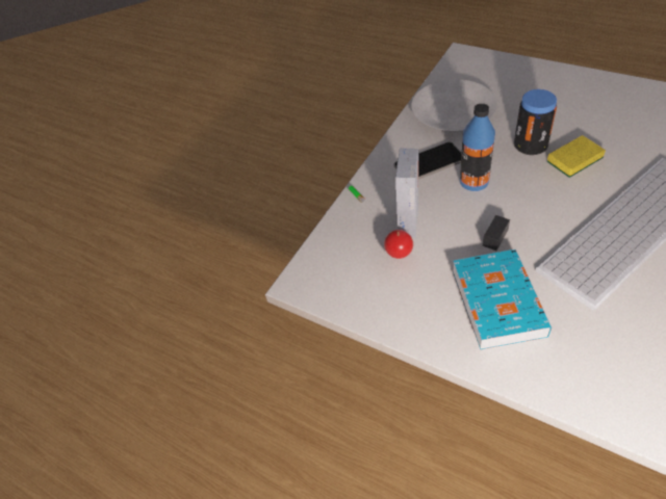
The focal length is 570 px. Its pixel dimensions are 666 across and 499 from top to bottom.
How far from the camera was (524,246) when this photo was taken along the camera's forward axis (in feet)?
3.817

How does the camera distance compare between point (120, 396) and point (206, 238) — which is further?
point (206, 238)

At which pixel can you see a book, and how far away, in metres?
(500, 299), 1.050 metres

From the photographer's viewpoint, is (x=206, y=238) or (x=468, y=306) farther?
(x=206, y=238)

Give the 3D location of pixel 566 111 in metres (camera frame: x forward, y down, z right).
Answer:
(1.414, -0.342, 0.579)

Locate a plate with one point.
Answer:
[451, 103]

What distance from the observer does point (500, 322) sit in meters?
1.020

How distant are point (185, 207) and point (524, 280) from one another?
1.777 meters

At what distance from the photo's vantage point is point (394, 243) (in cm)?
114.2

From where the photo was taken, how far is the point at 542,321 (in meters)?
1.011

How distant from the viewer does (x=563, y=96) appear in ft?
4.768

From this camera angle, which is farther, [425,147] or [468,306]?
[425,147]

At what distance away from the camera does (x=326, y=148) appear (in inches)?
104.66

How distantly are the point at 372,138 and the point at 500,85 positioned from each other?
1.184 metres

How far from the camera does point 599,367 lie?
3.217 feet

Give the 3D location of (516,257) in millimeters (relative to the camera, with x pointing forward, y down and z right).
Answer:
(1107, 15, 356)

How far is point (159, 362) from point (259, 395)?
40.1 centimetres

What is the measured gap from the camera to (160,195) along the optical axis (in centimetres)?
258.0

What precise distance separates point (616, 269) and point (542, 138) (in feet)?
1.177

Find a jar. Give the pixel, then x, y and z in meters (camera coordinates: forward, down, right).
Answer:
(535, 122), at (1.251, -0.279, 0.444)

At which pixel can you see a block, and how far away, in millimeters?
[495, 233], 1150 millimeters
